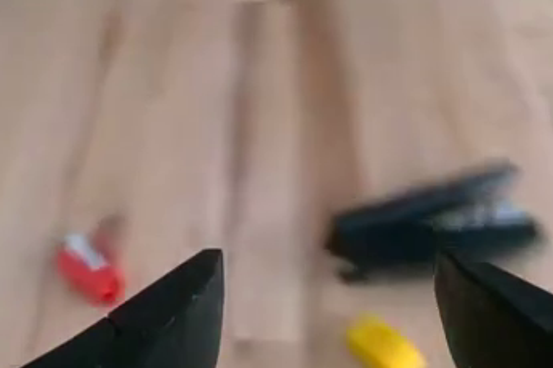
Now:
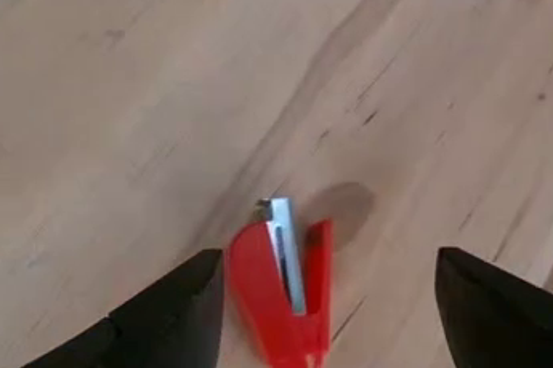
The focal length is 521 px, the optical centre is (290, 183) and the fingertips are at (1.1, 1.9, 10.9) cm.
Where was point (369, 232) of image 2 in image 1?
[126, 231]
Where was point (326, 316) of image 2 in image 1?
[117, 274]
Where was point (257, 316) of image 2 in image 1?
[76, 283]
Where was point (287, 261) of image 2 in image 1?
[86, 259]
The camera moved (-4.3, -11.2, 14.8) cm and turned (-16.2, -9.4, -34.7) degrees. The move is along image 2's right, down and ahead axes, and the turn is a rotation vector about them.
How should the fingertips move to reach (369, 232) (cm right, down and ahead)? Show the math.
Same point in image 1: (126, 231)
Lens distortion: small
Corrected for the turn = (126, 231) rotated by (16.2, 9.4, 34.7) degrees = (253, 14)
Disparity in y = 14 - 232 = -218 px
Pixels from centre = 14 - 183 = -169 px
Depth = (focal length · move down - pixels from centre · move ahead) / disparity = (521 · (-11.2) - (-169) · 14.8) / (-218) = (-5835.2 - (-2501.2)) / (-218) = -3334 / (-218) = 15.3 cm
Right of the camera = (x - centre x) · depth / focal length = (369 - 290) · 15.3 / 521 = 2.3 cm
Down from the camera = (y - centre y) · depth / focal length = (232 - 183) · 15.3 / 521 = 1.4 cm
From the fingertips = (right, down, depth) - fingertips = (2.3, 1.4, 15.3) - (1.1, 1.9, 10.9) = (1.2, -0.5, 4.4) cm
If I closed now, would that point be between the fingertips? no
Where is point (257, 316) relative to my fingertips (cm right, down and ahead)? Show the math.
Same point in image 1: (76, 283)
Lens distortion: small
Corrected for the turn = (76, 283) rotated by (16.2, 9.4, 34.7) degrees = (188, 32)
Disparity in y = 32 - 316 = -284 px
Pixels from centre = 32 - 183 = -151 px
Depth = (focal length · move down - pixels from centre · move ahead) / disparity = (521 · (-11.2) - (-151) · 14.8) / (-284) = (-5835.2 - (-2234.8)) / (-284) = -3600.4 / (-284) = 12.7 cm
Right of the camera = (x - centre x) · depth / focal length = (257 - 290) · 12.7 / 521 = -0.8 cm
Down from the camera = (y - centre y) · depth / focal length = (316 - 183) · 12.7 / 521 = 3.2 cm
From the fingertips = (right, down, depth) - fingertips = (-0.8, 3.2, 12.7) - (1.1, 1.9, 10.9) = (-1.9, 1.3, 1.8) cm
If I closed now, would that point be between the fingertips? no
